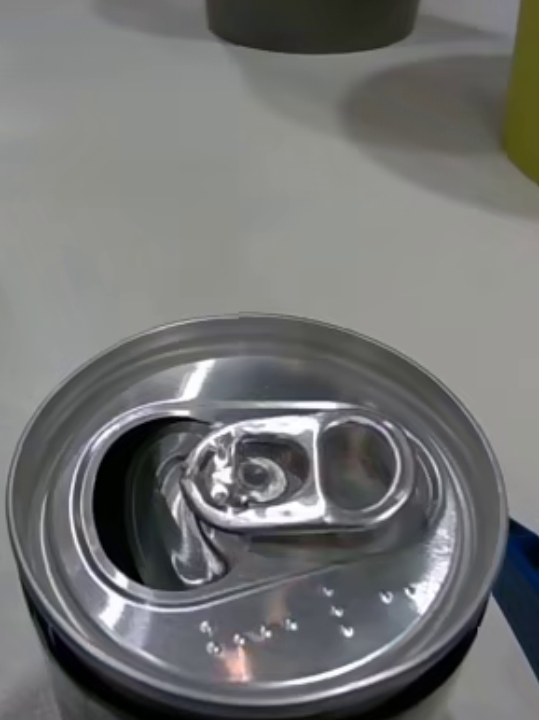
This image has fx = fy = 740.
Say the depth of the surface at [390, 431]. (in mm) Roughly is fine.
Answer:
81 millimetres.
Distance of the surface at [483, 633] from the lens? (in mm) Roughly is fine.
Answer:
179 millimetres.
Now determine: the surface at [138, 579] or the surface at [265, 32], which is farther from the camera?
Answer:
The surface at [265, 32].
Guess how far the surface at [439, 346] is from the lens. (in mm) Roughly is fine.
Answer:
260 millimetres.
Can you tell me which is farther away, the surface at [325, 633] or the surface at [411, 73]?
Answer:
The surface at [411, 73].
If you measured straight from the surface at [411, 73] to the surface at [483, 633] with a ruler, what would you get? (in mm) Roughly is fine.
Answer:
378 millimetres.
